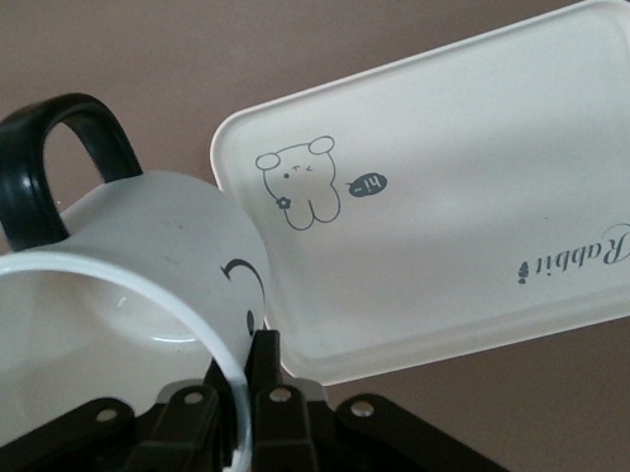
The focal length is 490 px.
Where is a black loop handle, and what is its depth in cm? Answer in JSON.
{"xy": [19, 196], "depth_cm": 11.8}
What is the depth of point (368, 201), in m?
0.357
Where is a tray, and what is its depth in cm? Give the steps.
Position in the image: (467, 196)
Edge pixels: (418, 56), (509, 341)
Span in pixels = √((509 − 418)² + (341 − 56)²) = 299 px
Physical span ≈ 22.1 cm
Distance from the camera = focal length × physical span / span in pixels = 490 × 22.1 / 299 = 36.2 cm
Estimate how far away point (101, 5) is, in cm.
35.6
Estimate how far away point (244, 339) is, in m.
0.141
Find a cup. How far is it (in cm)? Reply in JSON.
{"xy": [154, 281], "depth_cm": 12.0}
